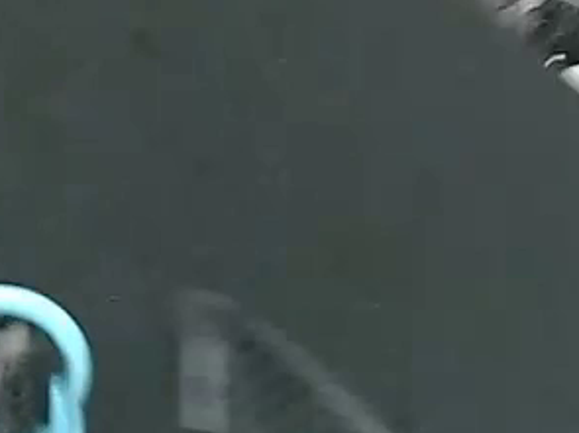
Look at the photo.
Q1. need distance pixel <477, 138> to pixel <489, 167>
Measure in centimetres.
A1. 1.3 centimetres

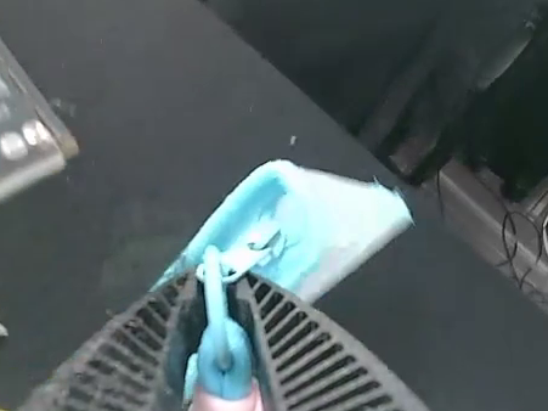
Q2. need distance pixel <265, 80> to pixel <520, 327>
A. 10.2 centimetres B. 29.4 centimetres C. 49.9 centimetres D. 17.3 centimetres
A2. B. 29.4 centimetres

